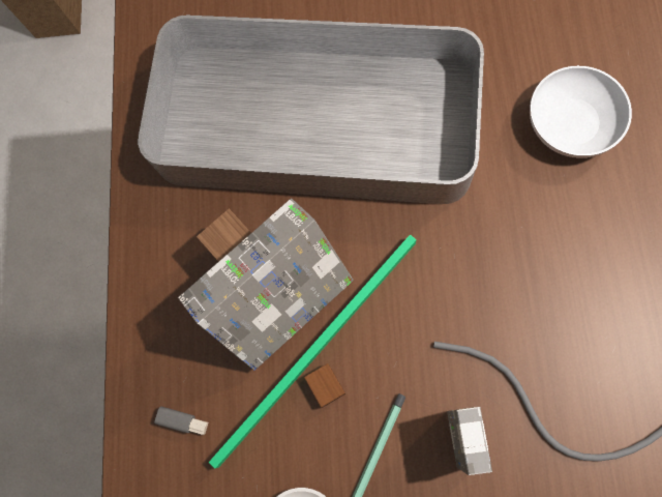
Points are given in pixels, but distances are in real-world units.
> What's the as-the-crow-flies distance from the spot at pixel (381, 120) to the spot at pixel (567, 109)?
19.7 cm
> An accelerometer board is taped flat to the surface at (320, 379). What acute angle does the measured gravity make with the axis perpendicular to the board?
0°
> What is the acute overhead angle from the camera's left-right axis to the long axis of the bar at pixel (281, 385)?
48°
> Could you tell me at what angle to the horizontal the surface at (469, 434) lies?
0°
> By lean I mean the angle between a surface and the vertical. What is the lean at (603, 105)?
59°
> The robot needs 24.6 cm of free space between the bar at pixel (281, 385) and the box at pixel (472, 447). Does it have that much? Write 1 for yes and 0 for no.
0
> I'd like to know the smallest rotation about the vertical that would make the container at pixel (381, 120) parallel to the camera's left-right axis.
6°
